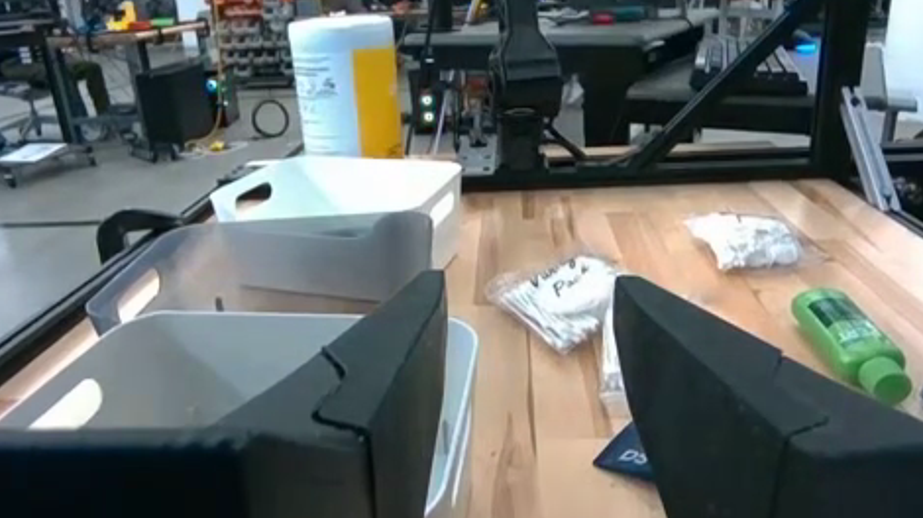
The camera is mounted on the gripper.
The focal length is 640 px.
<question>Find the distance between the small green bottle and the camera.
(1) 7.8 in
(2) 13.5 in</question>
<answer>(2) 13.5 in</answer>
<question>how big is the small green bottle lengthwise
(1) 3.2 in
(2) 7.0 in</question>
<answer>(1) 3.2 in</answer>
